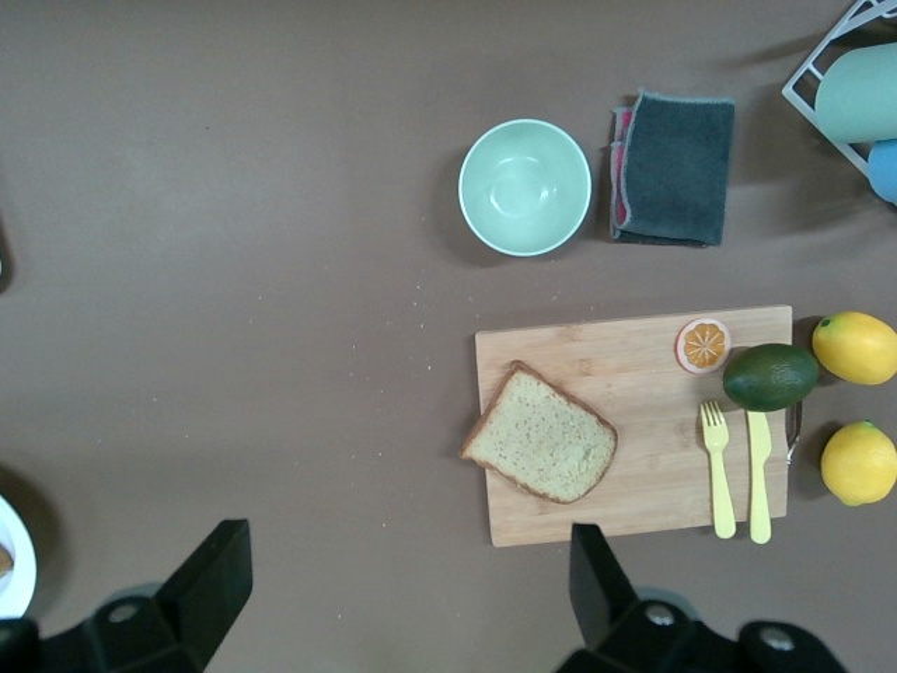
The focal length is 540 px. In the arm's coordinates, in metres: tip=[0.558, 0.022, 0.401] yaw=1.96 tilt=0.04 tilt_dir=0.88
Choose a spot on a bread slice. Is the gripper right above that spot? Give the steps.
Bread slice: pixel (540, 435)
Spot straight below the gripper: (430, 338)
Offset right in the image ≈ 0.109 m
Offset up in the image ≈ -0.097 m
Image right, in the arm's axes = (cos(yaw), sin(yaw)) = (cos(1.96), sin(1.96)) = (-0.379, 0.925)
Image up, in the arm's axes = (-sin(yaw), cos(yaw)) = (-0.925, -0.379)
Move = offset right × image right + offset up × image up = 0.109 × (-0.379, 0.925) + (-0.097) × (-0.925, -0.379) = (0.048, 0.138) m
Goal = tip + move = (0.558, 0.022) + (0.048, 0.138) = (0.606, 0.160) m
Length of the move = √(0.048² + 0.138²) = 0.146 m
Lined up (within 0.02 m)? 0.146 ≥ 0.02, so no
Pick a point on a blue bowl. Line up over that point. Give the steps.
Blue bowl: pixel (524, 185)
Spot straight below the gripper: (430, 338)
Offset right in the image ≈ 0.093 m
Offset up in the image ≈ 0.151 m
Image right, in the arm's axes = (cos(yaw), sin(yaw)) = (cos(1.96), sin(1.96)) = (-0.379, 0.925)
Image up, in the arm's axes = (-sin(yaw), cos(yaw)) = (-0.925, -0.379)
Move = offset right × image right + offset up × image up = 0.093 × (-0.379, 0.925) + 0.151 × (-0.925, -0.379) = (-0.175, 0.029) m
Goal = tip + move = (0.558, 0.022) + (-0.175, 0.029) = (0.383, 0.051) m
Length of the move = √((-0.175)² + 0.029²) = 0.177 m
Lined up already (within 0.02 m)? 0.177 ≥ 0.02, so no
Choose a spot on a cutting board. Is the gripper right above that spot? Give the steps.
Cutting board: pixel (618, 365)
Spot straight below the gripper: (430, 338)
Offset right in the image ≈ 0.194 m
Offset up in the image ≈ -0.029 m
Image right, in the arm's axes = (cos(yaw), sin(yaw)) = (cos(1.96), sin(1.96)) = (-0.379, 0.925)
Image up, in the arm's axes = (-sin(yaw), cos(yaw)) = (-0.925, -0.379)
Move = offset right × image right + offset up × image up = 0.194 × (-0.379, 0.925) + (-0.029) × (-0.925, -0.379) = (-0.047, 0.190) m
Goal = tip + move = (0.558, 0.022) + (-0.047, 0.190) = (0.511, 0.212) m
Length of the move = √((-0.047)² + 0.190²) = 0.196 m
Lined up (within 0.02 m)? 0.196 ≥ 0.02, so no
